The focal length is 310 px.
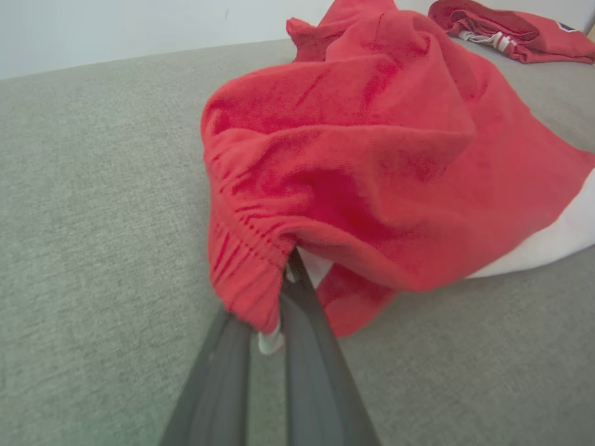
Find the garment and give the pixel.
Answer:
(365, 155)

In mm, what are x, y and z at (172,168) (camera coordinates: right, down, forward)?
(-74, -33, 174)

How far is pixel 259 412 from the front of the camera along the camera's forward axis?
0.10m

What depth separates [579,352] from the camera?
14.3cm

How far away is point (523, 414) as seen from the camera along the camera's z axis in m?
0.12

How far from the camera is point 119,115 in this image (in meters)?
0.21

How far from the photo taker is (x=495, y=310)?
147mm

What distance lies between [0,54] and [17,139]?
355 millimetres

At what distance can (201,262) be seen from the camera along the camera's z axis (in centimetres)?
13.6

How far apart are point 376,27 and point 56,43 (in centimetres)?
48.8

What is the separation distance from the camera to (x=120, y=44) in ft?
1.48

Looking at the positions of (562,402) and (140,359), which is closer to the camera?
(140,359)

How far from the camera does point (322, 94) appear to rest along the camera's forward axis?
13.9cm

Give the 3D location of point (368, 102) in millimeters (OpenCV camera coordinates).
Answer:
(33, -58, 149)

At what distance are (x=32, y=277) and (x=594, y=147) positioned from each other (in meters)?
0.40

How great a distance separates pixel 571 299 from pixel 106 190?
0.25 m

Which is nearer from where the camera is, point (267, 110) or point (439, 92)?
point (267, 110)

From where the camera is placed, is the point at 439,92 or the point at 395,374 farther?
the point at 439,92
